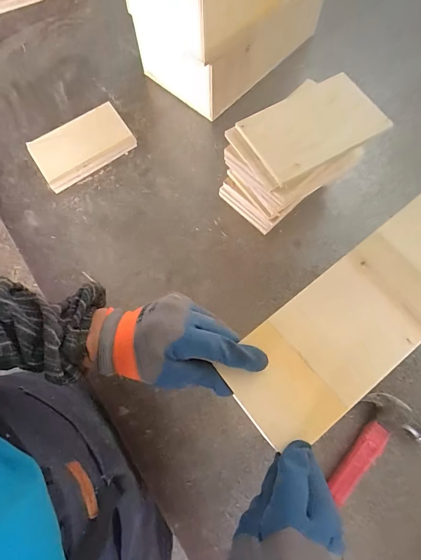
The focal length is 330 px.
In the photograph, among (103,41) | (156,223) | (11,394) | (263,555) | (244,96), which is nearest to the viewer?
(263,555)

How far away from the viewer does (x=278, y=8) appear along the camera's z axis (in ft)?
1.93

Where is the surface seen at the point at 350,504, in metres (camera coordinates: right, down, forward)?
(0.195, 0.312, 0.459)

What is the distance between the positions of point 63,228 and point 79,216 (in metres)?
0.04

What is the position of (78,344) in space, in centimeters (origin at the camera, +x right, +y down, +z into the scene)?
(-13.0, 6.4, 32.6)

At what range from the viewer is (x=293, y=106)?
1.542 ft

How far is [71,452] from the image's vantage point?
0.38 meters

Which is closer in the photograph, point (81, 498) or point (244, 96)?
point (81, 498)

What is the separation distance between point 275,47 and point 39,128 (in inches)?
19.69

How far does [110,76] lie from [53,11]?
28.4 centimetres

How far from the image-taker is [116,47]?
0.77 meters

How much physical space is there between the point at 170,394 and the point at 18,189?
49.6 centimetres

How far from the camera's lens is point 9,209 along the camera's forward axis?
64.0cm

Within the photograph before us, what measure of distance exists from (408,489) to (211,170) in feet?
2.00

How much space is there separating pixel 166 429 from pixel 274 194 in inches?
15.17

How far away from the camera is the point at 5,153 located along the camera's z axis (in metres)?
0.69

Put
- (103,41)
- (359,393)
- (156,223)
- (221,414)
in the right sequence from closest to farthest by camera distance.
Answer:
(359,393) < (221,414) < (156,223) < (103,41)

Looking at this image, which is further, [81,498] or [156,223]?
[156,223]

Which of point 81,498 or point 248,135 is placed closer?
point 81,498

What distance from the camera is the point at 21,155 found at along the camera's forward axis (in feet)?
2.21

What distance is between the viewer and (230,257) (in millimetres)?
592

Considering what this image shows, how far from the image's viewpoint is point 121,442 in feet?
1.66

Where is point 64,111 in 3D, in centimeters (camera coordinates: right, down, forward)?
(-29.8, -34.5, 67.6)
